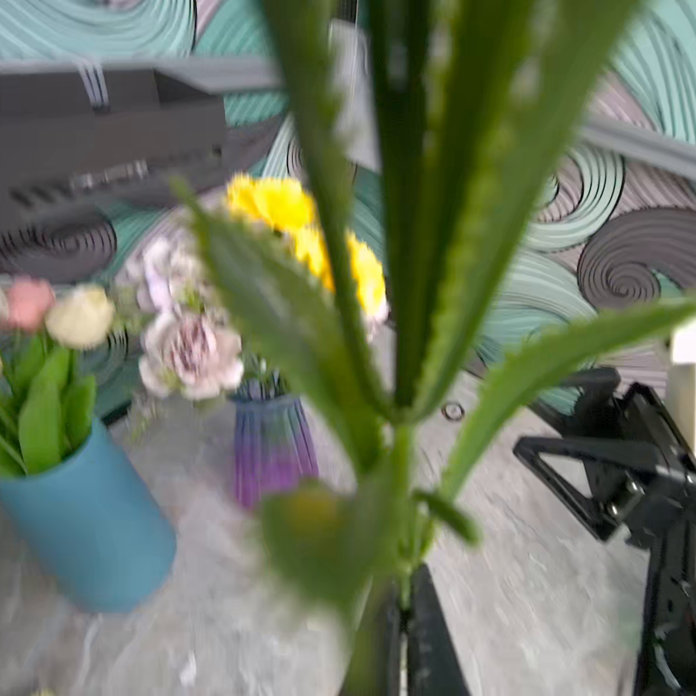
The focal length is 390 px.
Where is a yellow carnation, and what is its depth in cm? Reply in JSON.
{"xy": [272, 201], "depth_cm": 28.3}
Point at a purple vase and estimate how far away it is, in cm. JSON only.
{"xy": [276, 457], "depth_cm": 43.4}
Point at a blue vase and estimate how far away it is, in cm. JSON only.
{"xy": [94, 528], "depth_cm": 32.6}
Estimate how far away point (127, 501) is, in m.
0.346
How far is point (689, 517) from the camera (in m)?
0.235
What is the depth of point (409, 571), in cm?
9.0
